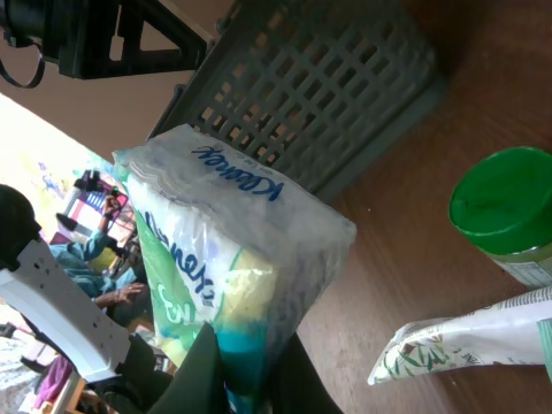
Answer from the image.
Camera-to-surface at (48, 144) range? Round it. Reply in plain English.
The surface at (48, 144) sits about 96 inches away.
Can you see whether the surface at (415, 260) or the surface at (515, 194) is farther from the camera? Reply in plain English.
The surface at (415, 260) is farther.
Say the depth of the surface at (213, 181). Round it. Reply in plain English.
The surface at (213, 181) sits about 4 inches away.
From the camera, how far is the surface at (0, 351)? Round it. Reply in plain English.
Roughly 66 inches.
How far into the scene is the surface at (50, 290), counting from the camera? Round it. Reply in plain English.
I'd say 15 inches.
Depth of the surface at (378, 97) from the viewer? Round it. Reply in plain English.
I'd say 19 inches.
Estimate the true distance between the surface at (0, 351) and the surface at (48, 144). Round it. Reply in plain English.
It's about 54 inches.
